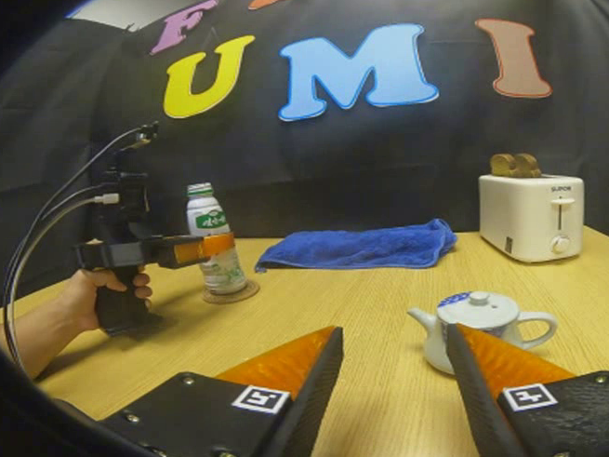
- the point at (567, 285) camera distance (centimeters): 25.9
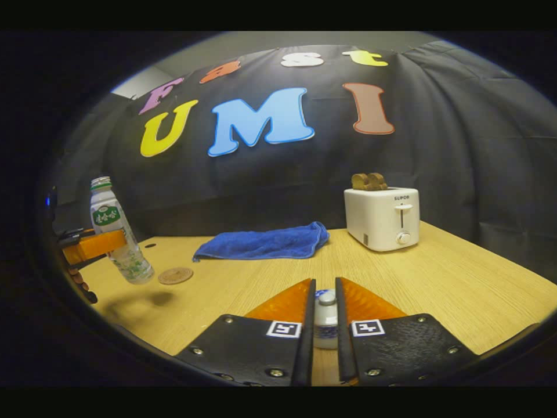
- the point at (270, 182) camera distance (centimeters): 58.3
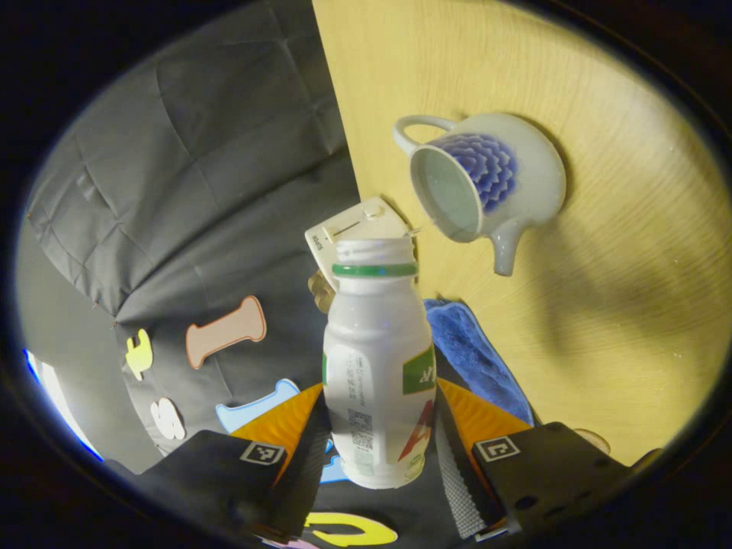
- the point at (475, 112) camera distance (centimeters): 12.9
